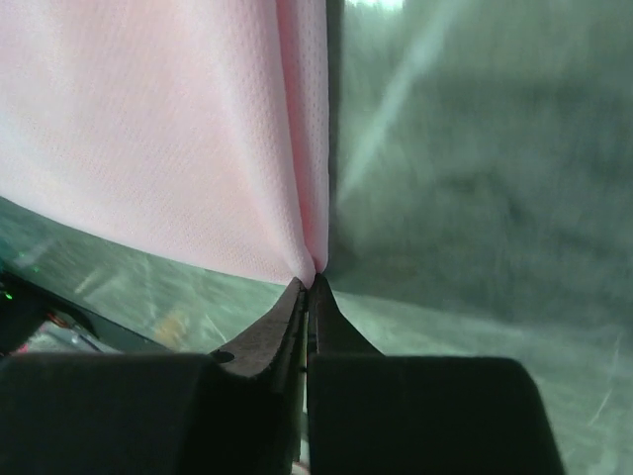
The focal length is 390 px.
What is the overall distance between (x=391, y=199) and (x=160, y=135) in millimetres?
69

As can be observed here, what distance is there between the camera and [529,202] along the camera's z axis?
0.280ft

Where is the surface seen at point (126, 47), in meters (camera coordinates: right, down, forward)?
(-0.048, -0.046, 0.094)

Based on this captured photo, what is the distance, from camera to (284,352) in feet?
0.256

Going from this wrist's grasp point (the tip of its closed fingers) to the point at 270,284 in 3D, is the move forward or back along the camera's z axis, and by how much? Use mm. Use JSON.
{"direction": "forward", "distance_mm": 24}

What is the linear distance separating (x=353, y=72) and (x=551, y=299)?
0.080 m

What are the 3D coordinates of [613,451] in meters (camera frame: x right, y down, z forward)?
(0.118, 0.088, 0.157)

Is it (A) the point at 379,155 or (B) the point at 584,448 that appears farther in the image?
(B) the point at 584,448

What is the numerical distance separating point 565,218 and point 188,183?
0.348 feet

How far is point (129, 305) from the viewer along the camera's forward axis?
0.322m

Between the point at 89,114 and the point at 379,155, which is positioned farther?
the point at 89,114

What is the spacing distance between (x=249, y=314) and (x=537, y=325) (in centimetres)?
14.4

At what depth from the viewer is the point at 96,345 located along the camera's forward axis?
535mm

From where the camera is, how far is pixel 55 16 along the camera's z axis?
3.77 inches

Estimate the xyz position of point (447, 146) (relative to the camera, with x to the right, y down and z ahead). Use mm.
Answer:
(27, -19, 84)

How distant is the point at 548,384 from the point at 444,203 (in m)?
0.091

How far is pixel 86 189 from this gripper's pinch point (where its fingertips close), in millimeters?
100

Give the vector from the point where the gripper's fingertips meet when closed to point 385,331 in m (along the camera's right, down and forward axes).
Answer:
(0.031, 0.021, 0.012)

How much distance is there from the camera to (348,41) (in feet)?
0.247

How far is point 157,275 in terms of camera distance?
9.13 inches

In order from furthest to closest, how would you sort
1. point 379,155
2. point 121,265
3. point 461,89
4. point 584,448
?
point 121,265, point 584,448, point 379,155, point 461,89

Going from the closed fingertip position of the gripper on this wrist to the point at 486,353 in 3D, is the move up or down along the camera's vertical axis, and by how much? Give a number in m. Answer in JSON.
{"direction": "down", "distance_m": 0.025}

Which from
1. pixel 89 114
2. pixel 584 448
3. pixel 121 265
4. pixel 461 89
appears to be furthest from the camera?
pixel 121 265

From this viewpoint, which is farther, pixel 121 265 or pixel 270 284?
pixel 121 265

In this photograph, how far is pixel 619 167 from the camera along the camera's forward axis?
7.2cm

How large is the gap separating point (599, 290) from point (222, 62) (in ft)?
0.344

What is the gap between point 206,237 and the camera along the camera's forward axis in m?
0.146
